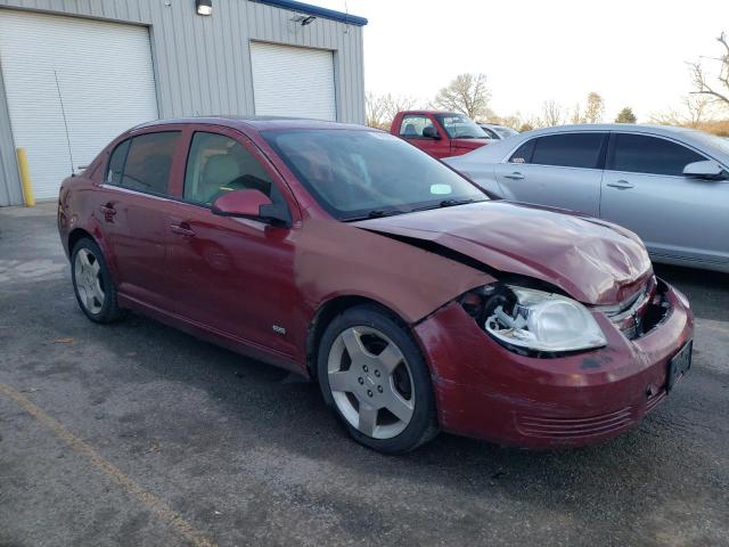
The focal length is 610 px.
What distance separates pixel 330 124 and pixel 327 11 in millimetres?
14080

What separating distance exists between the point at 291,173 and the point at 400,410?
1363mm

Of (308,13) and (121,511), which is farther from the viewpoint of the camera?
(308,13)

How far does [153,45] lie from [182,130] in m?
10.9

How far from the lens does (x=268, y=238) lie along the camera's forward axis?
317 centimetres

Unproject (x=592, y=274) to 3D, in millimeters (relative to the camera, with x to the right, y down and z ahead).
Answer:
(987, 2, 2617)

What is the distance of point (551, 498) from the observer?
98.9 inches

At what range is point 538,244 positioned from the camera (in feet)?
8.92

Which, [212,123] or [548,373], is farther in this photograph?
[212,123]

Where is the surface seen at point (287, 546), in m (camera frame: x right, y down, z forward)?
(-0.28, 1.00, 2.23)

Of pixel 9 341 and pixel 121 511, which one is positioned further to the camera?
pixel 9 341

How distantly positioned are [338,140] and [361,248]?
3.74 ft

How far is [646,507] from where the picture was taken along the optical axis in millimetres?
2434

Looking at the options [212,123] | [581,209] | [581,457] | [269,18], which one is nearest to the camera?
[581,457]

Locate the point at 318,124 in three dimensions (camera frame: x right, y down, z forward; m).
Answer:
(-0.29, -0.95, 3.86)

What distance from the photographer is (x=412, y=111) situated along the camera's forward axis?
1365 centimetres

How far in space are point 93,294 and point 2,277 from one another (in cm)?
246

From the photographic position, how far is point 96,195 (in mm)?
4555

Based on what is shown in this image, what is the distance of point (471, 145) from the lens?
1272cm

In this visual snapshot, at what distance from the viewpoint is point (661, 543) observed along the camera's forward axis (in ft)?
7.31

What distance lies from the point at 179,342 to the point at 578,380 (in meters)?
3.03

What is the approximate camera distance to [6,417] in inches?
129

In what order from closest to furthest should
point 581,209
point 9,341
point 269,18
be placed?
point 9,341 → point 581,209 → point 269,18
